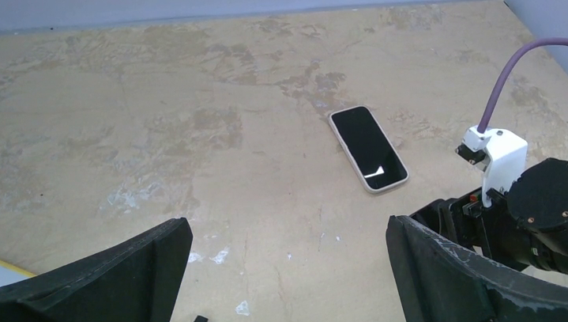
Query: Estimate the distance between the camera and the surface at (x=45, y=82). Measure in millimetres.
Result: 549
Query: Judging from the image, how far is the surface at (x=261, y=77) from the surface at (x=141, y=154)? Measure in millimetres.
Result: 234
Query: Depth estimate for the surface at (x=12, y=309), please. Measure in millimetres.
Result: 61
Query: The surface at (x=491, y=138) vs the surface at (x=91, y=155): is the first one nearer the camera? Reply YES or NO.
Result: YES.
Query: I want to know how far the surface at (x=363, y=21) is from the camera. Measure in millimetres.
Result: 705
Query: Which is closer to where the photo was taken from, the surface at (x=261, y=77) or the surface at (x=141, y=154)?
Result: surface at (x=141, y=154)
